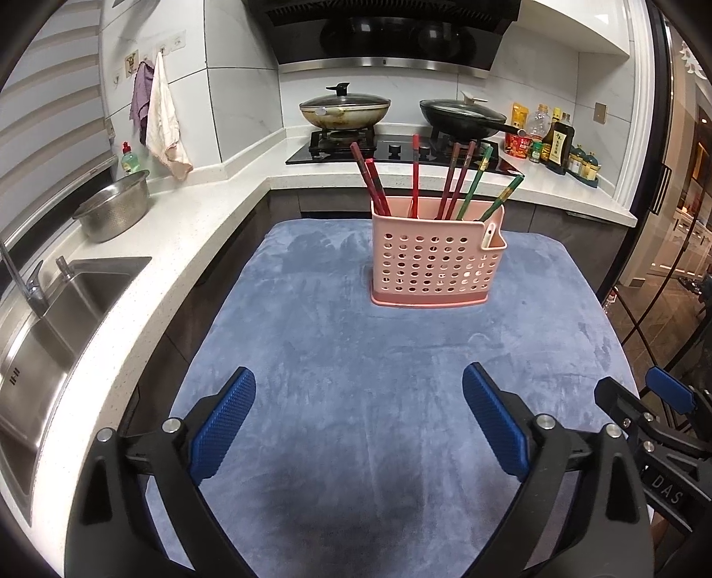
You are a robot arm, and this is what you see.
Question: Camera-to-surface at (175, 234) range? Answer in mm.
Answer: ~476 mm.

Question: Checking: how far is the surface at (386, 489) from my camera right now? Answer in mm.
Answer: ~220 mm.

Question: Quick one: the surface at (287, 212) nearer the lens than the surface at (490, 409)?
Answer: Nope.

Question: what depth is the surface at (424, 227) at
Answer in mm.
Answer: ~306 mm.

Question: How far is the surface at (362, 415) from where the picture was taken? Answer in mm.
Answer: ~283 mm.

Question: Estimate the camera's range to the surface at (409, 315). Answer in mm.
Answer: ~388 mm.

